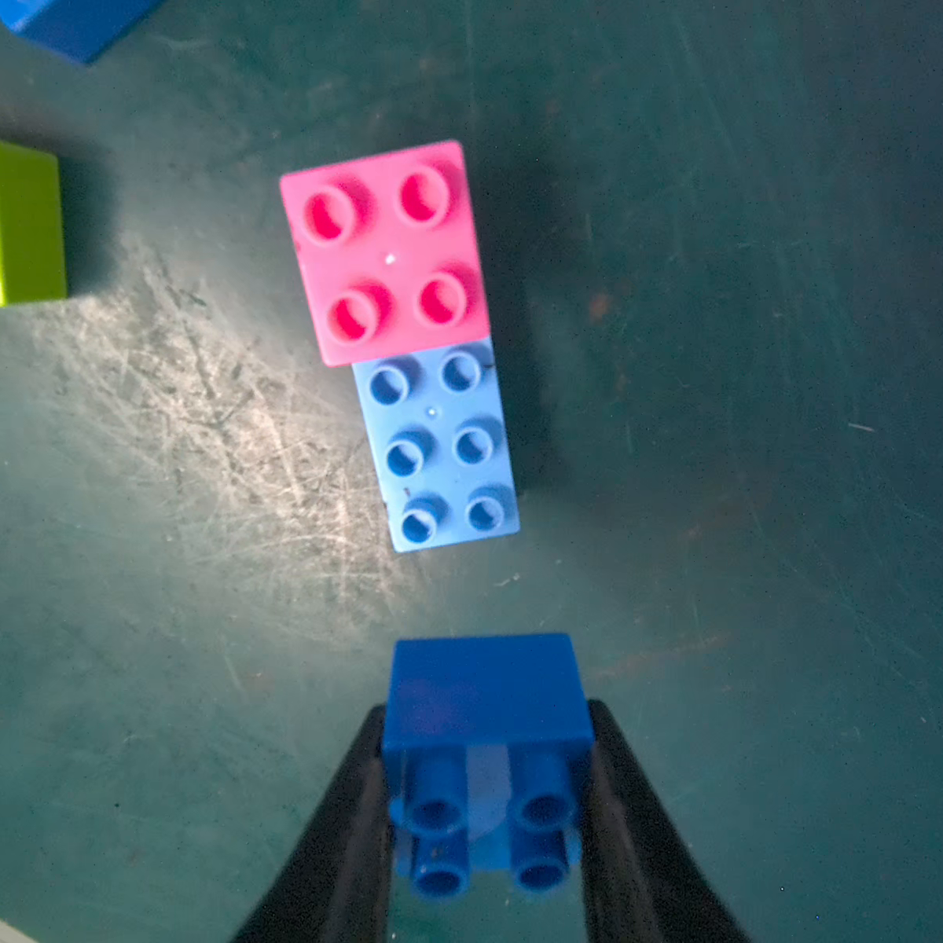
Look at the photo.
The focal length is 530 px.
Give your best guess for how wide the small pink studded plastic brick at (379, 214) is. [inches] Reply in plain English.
Width-wise, the small pink studded plastic brick at (379, 214) comes in at 1.3 in.
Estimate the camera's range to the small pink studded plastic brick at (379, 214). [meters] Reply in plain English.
The z-distance from the camera to the small pink studded plastic brick at (379, 214) is 0.096 m.
